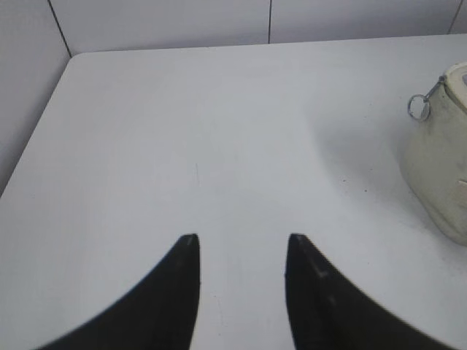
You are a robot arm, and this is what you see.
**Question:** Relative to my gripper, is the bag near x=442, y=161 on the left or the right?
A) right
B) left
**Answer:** A

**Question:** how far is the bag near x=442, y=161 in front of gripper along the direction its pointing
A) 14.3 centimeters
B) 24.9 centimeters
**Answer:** B

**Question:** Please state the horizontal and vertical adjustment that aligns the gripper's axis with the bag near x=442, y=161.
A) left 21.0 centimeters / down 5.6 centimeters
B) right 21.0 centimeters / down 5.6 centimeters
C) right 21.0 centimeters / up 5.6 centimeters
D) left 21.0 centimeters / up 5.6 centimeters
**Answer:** B

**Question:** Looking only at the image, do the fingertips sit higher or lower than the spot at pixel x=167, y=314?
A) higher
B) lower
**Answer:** A

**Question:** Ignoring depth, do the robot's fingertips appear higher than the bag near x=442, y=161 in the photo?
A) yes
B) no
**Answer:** B

